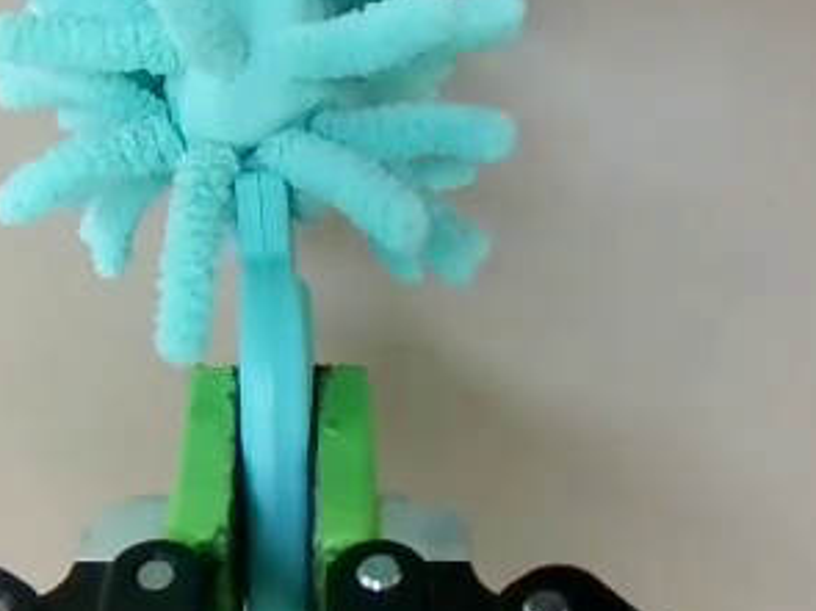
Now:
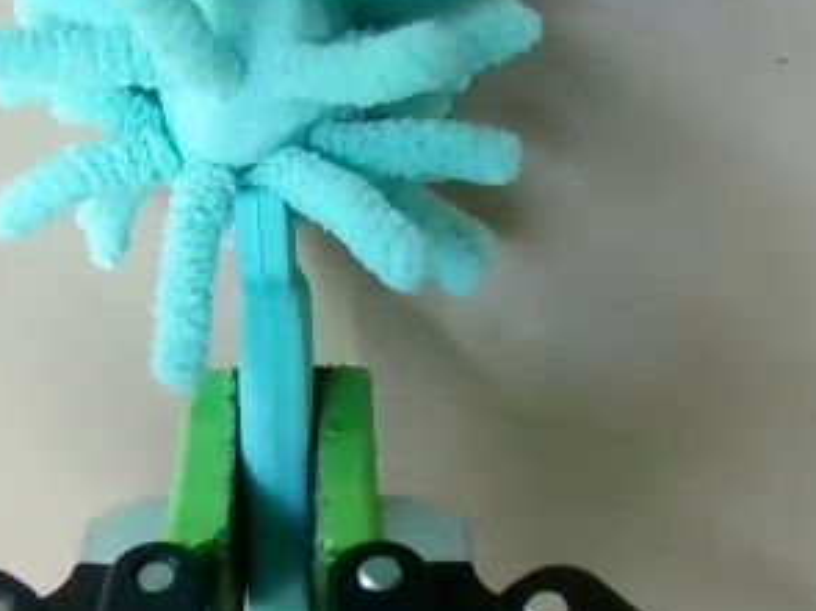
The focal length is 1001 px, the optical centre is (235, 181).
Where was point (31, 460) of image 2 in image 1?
out of view
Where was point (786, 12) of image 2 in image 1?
out of view
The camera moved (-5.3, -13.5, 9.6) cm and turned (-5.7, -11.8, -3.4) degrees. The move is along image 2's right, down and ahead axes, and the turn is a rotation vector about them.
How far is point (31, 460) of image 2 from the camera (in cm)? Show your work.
Same point in image 1: out of view, so can't triangulate
Estimated depth ≈ 22.3 cm
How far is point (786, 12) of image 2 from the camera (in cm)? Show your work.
Same point in image 1: out of view, so can't triangulate
Estimated depth ≈ 15.4 cm
